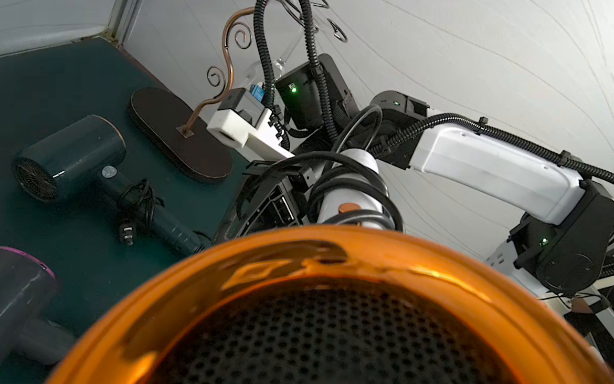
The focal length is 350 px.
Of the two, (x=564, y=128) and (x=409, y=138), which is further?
(x=564, y=128)

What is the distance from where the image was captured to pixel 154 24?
753 mm

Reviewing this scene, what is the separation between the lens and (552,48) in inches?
22.70

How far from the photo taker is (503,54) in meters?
0.602

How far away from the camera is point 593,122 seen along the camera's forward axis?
609 millimetres

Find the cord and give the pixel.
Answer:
(356, 182)

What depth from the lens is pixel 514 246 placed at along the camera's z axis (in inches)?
17.74

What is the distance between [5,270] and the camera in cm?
34.3

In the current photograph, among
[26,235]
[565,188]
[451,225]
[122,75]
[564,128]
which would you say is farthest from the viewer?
[451,225]

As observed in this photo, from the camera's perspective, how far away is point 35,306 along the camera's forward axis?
0.352 meters

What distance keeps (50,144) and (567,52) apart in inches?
30.74

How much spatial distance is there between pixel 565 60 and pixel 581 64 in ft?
0.086

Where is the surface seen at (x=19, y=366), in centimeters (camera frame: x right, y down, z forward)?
(-28.1, 16.1, 36.5)

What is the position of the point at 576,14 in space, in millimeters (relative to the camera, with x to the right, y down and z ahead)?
(439, -269, 547)

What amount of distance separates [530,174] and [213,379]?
1.305ft

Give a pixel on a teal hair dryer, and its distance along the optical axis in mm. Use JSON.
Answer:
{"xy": [70, 162], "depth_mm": 453}

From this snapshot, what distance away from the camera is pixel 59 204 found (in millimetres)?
483

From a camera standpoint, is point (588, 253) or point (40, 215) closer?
point (588, 253)

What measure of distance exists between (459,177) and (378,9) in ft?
1.252
